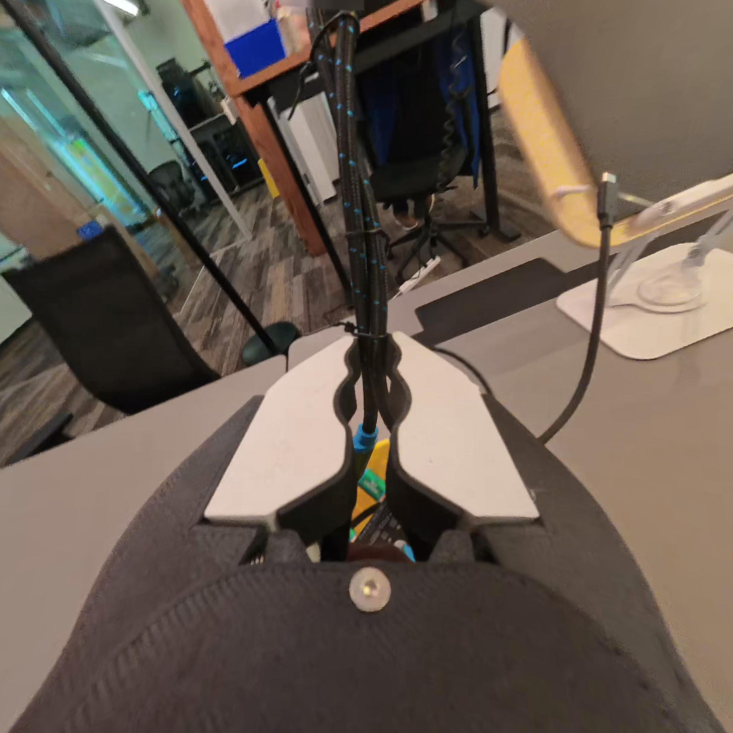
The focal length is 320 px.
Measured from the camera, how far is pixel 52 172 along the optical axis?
107.62 inches

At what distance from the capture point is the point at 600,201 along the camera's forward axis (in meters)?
0.260

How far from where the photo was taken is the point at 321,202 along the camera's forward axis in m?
3.758

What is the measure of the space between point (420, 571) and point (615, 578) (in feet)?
0.108

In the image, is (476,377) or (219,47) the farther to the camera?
(219,47)

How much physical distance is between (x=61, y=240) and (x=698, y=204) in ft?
12.829

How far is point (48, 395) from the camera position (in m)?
2.800

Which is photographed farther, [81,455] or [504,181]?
[504,181]

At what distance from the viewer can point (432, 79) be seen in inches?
62.19

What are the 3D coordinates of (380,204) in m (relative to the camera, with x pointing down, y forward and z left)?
(-1.496, 2.982, -0.135)

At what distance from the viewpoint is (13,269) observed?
878 millimetres

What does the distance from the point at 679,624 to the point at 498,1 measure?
0.608 metres

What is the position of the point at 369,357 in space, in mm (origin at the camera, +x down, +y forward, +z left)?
(-4, 127, -2)

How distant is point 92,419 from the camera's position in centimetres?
225.8

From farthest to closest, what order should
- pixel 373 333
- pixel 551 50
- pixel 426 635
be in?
pixel 551 50 → pixel 373 333 → pixel 426 635

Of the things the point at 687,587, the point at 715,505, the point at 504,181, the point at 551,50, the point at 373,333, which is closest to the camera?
the point at 373,333

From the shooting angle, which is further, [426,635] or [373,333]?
[373,333]

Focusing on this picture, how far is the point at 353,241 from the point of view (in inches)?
4.39

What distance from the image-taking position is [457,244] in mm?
2119

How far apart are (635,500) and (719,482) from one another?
0.070m

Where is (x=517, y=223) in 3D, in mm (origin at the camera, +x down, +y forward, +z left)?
(-916, 2037, -969)

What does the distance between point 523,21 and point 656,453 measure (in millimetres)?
465
